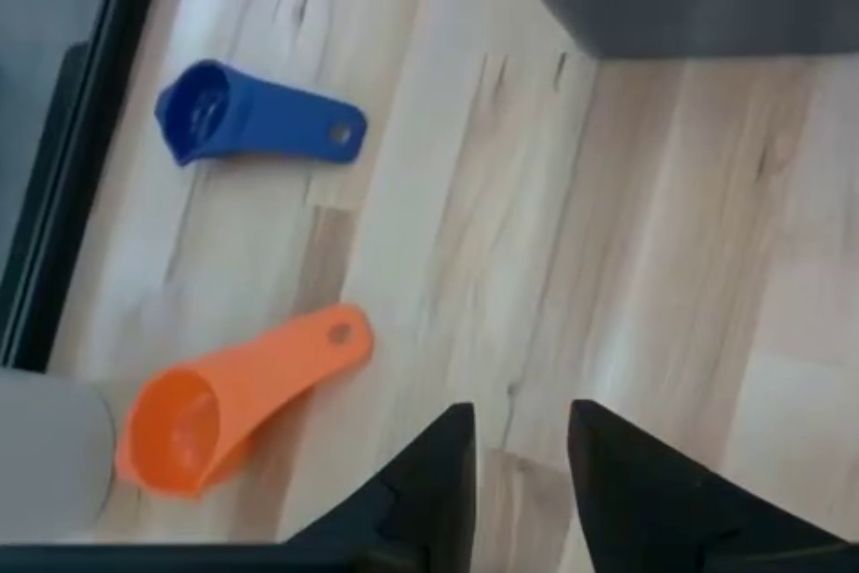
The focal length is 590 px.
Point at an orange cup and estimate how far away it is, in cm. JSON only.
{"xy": [245, 398], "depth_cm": 25.7}
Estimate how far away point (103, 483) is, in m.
0.33
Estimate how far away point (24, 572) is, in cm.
3.5
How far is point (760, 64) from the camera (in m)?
0.20
